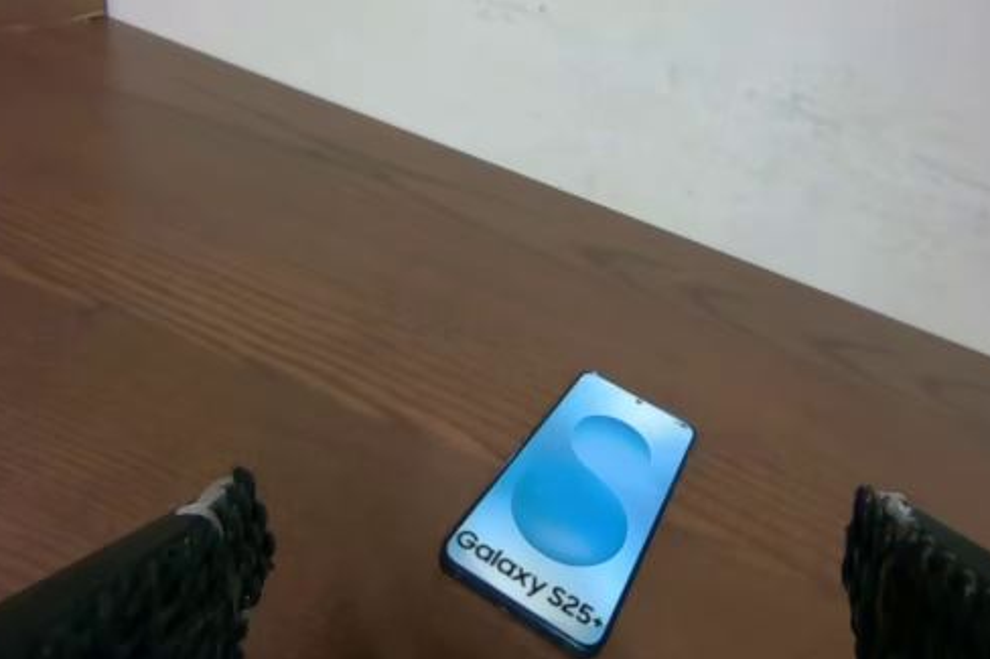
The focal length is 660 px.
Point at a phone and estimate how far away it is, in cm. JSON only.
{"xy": [546, 542], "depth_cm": 28.3}
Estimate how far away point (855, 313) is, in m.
0.599
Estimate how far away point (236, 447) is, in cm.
28.3
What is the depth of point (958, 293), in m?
0.593
